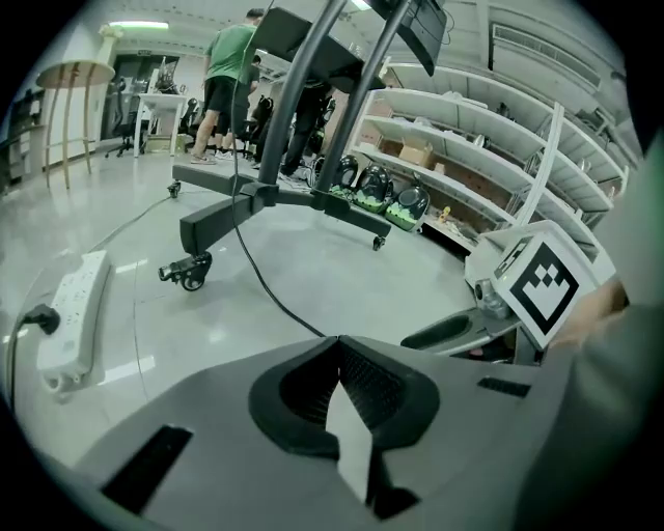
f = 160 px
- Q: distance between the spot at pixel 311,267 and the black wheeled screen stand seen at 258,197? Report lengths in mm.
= 204
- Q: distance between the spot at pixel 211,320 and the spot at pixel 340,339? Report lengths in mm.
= 198
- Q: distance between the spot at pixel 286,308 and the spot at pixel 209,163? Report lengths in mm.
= 1865
